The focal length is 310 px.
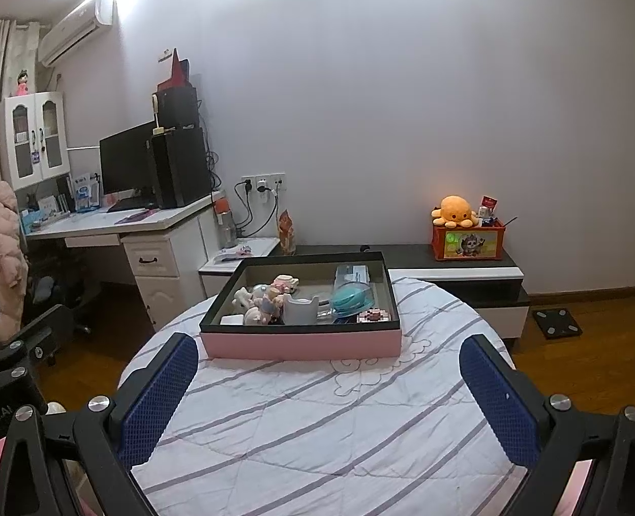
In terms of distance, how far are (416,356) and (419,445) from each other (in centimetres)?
14.6

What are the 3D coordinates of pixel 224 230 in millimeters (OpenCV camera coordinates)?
(-482, -143, 1586)

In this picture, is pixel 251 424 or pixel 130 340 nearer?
pixel 251 424

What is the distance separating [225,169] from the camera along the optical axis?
5.234ft

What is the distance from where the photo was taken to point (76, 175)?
186.2cm

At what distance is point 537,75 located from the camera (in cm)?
106.1

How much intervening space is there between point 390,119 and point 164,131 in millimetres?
1046

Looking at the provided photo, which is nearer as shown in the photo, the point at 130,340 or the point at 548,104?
the point at 548,104

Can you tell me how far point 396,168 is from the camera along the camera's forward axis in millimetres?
1421

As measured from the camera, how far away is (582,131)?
1.10 metres

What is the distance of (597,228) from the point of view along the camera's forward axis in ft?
4.15

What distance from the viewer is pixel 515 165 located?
127.9cm

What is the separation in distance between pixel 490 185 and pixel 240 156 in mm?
1287

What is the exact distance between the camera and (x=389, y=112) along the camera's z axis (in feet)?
4.34

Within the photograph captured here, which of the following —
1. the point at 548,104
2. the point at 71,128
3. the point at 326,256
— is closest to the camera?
the point at 326,256

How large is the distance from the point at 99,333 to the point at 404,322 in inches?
80.05

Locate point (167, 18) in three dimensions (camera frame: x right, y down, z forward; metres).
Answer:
(-0.901, -1.391, 1.281)

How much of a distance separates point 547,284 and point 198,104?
2.18m

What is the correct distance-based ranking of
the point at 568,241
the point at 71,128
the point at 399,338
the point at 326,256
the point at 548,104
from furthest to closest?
the point at 71,128 → the point at 568,241 → the point at 548,104 → the point at 326,256 → the point at 399,338

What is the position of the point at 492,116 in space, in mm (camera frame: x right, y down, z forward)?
(831, -668, 1214)

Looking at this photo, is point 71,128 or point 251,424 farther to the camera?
point 71,128

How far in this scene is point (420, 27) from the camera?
111.3cm

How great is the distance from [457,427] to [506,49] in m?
1.60
